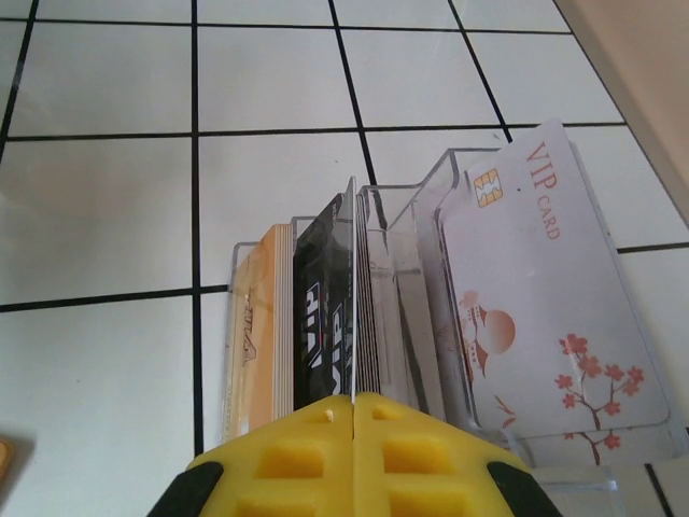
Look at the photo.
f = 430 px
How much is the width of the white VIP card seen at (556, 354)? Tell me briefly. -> The white VIP card seen at (556, 354): about 0.043 meters.
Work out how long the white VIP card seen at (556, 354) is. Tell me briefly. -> About 0.084 meters, I think.
